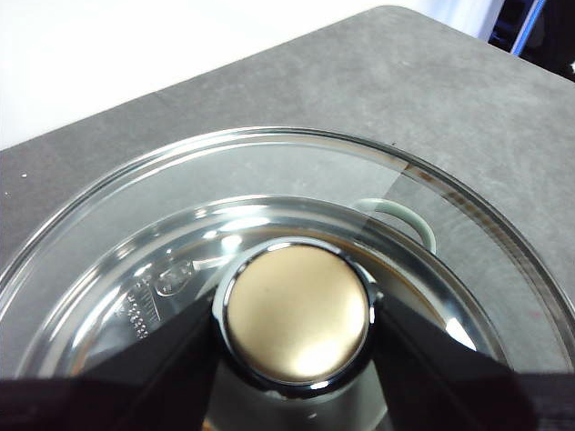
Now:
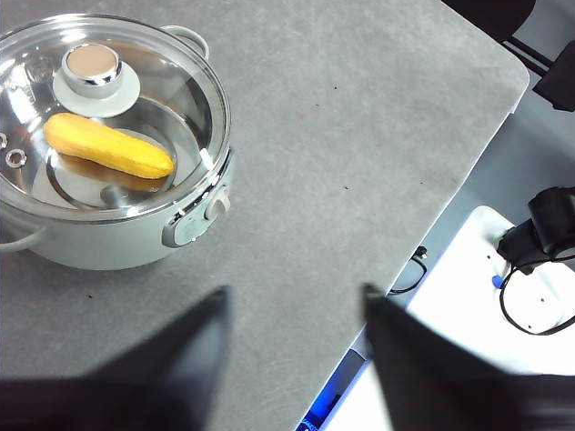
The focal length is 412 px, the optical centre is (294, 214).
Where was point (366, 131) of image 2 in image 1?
out of view
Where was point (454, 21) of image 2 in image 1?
out of view
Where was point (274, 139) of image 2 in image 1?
hidden
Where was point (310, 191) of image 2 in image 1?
out of view
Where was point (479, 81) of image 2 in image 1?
out of view
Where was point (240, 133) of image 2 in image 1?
hidden
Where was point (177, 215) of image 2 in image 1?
out of view
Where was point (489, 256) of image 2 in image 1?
out of view
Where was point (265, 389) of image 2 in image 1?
out of view
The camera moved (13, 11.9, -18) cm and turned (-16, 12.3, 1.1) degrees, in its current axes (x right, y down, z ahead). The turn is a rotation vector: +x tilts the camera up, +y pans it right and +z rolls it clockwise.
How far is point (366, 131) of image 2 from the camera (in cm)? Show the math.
Same point in image 1: out of view, so can't triangulate
Depth ≈ 64.1 cm
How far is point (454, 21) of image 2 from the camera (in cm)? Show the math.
Same point in image 1: out of view, so can't triangulate
Depth ≈ 81.8 cm
